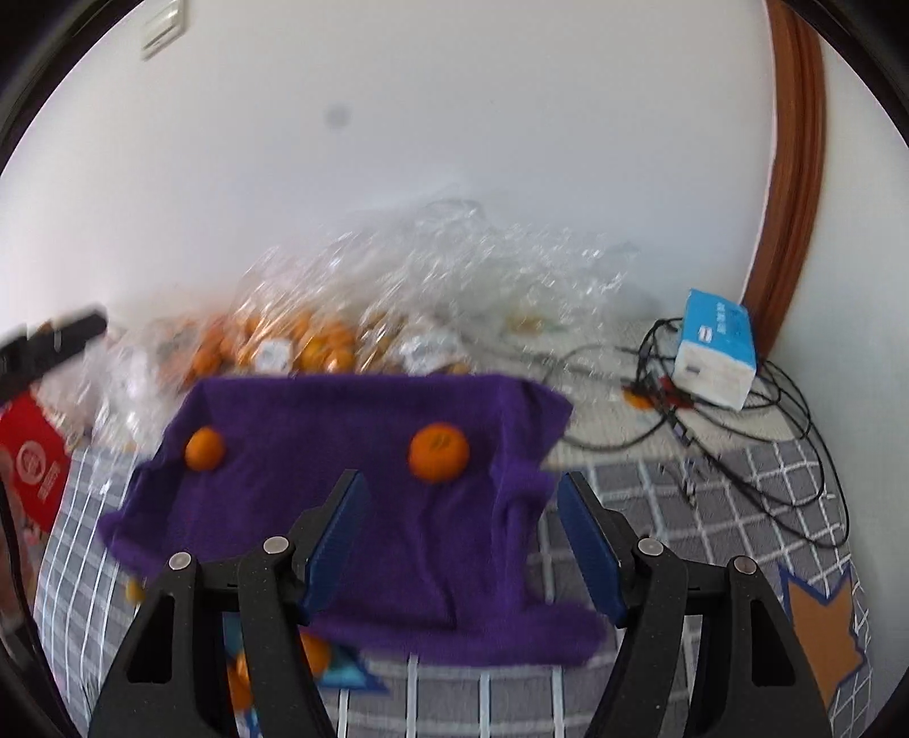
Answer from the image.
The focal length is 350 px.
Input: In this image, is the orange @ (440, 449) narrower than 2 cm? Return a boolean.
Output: false
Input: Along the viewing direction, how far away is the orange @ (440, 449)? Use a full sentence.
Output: From the lens, the orange @ (440, 449) is about 24 cm away.
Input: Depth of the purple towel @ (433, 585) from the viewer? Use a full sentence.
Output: Looking through the camera, the purple towel @ (433, 585) is about 19 cm away.
